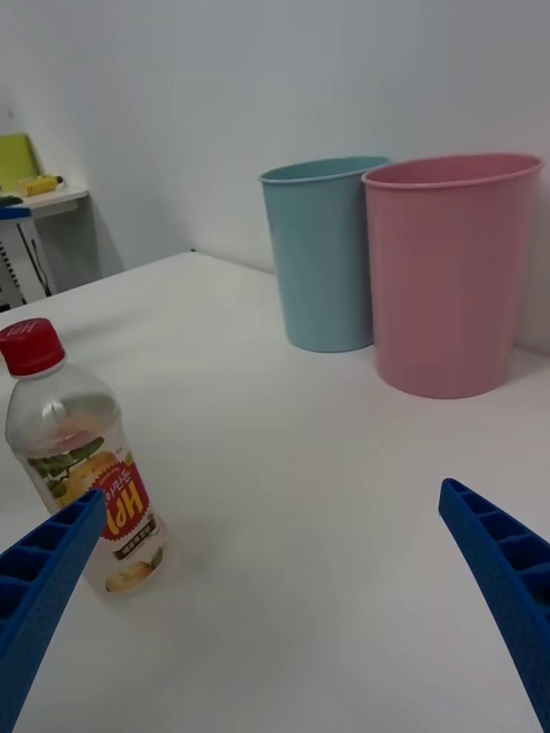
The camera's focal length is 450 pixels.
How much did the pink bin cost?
Can't tell from the photo.
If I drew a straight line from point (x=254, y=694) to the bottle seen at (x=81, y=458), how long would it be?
Approximately 0.174 meters.
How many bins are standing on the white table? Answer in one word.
Two
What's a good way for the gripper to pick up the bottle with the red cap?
Grip its body gently, keeping it upright.
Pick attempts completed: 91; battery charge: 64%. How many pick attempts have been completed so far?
91 pick attempts have been completed.
